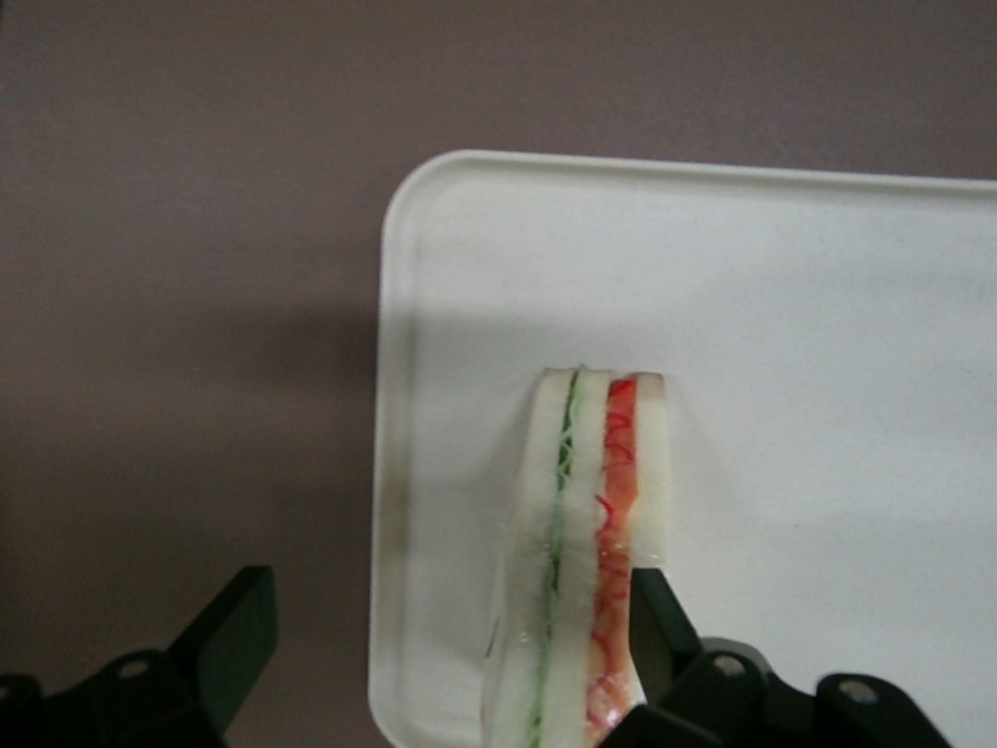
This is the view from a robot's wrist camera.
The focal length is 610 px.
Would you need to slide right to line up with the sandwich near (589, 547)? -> Yes
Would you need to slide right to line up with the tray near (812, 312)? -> Yes
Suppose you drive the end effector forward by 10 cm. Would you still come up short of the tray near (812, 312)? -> No
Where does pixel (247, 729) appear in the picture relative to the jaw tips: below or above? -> Below
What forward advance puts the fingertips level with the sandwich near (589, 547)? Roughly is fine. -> 3 cm
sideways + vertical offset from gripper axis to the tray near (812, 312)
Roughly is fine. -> Right: 13 cm, up: 7 cm
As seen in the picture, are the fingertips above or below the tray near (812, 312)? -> Below
